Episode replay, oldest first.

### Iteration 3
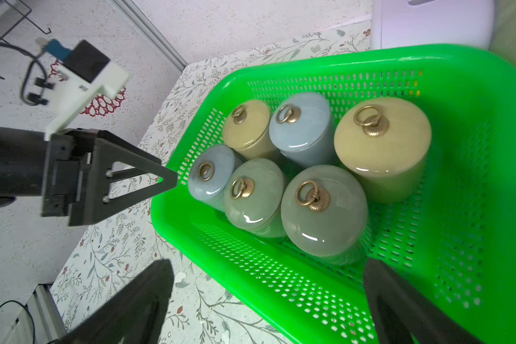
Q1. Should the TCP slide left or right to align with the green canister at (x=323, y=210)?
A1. Right.

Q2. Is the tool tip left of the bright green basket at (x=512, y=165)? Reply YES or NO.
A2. YES.


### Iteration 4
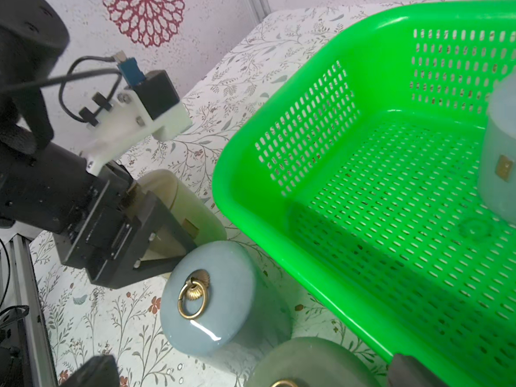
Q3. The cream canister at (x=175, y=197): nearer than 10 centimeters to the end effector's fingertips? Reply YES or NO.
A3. NO.

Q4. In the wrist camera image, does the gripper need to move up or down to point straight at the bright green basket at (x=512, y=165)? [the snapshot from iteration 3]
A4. Up.

